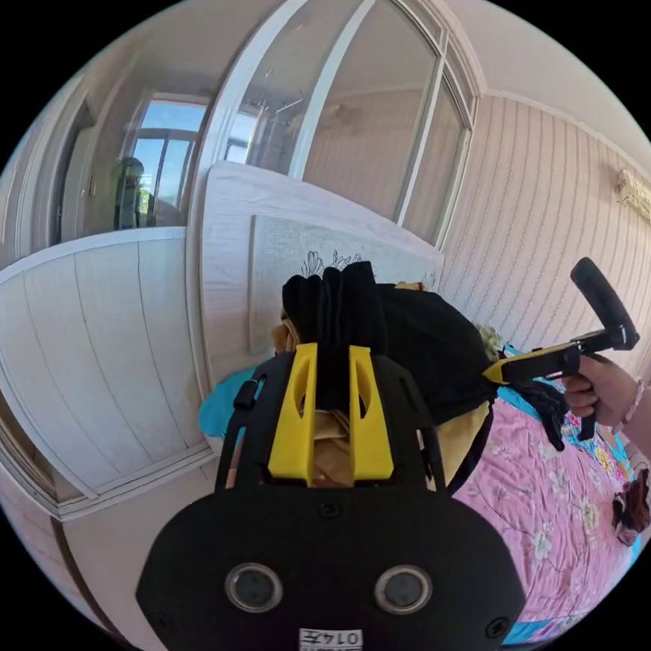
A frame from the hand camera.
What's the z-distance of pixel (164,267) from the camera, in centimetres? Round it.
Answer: ~39 centimetres
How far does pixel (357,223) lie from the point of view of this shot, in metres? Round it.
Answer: ~0.73 metres
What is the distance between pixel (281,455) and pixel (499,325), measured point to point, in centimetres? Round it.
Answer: ~212 centimetres
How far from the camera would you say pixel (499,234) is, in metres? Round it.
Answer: ~1.32 metres
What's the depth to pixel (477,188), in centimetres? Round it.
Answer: ~133 centimetres
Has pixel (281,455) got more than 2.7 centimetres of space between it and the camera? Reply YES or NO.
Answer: YES
